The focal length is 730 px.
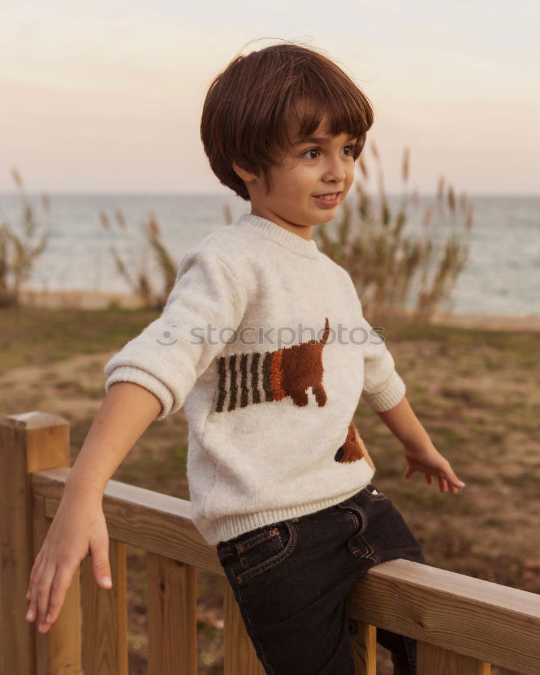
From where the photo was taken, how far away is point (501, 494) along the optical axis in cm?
369

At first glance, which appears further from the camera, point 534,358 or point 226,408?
point 534,358

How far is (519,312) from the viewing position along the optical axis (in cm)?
1711

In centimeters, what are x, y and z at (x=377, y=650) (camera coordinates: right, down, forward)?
(41, 121, 281)

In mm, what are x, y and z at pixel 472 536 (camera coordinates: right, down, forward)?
(906, 894, 3271)

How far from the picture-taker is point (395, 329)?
23.1 ft

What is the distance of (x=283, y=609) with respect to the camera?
1.09 m

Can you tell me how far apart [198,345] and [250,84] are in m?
0.45

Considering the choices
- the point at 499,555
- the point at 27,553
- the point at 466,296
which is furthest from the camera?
the point at 466,296

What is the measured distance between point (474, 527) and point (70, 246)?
3049cm

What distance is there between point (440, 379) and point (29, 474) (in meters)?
4.25

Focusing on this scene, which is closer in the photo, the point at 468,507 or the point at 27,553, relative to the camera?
the point at 27,553

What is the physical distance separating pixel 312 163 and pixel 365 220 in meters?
5.95

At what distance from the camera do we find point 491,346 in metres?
6.48

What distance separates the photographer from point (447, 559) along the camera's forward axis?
10.1ft

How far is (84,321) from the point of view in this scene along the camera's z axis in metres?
7.77

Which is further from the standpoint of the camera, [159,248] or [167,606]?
[159,248]

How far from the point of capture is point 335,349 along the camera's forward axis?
48.8 inches

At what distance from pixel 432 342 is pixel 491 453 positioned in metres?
2.47

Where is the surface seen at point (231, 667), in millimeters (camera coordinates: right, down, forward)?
(-68, 579, 1278)

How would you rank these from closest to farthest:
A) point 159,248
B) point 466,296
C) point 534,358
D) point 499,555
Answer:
point 499,555
point 534,358
point 159,248
point 466,296

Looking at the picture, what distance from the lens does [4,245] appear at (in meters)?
8.55

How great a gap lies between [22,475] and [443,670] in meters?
0.98
